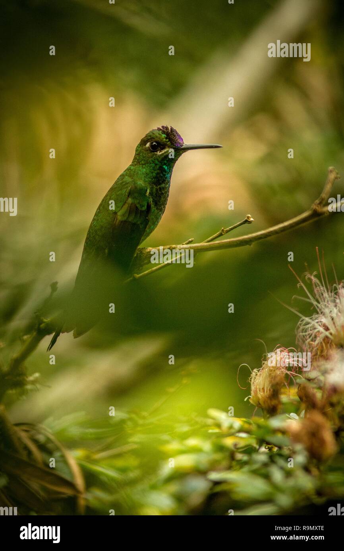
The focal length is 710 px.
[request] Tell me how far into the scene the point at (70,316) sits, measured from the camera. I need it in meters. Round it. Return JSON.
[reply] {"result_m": 0.33}
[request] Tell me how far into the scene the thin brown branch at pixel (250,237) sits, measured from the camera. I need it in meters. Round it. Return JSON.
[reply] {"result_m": 0.29}
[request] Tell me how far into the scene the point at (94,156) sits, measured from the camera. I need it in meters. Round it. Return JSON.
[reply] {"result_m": 0.41}
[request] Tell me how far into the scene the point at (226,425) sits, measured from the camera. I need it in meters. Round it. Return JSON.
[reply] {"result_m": 0.28}
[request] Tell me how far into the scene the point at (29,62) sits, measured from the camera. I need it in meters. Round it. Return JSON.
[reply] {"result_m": 0.41}
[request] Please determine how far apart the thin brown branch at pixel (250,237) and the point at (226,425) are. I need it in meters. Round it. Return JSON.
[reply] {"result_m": 0.08}
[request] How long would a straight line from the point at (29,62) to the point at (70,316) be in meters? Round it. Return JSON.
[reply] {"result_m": 0.16}
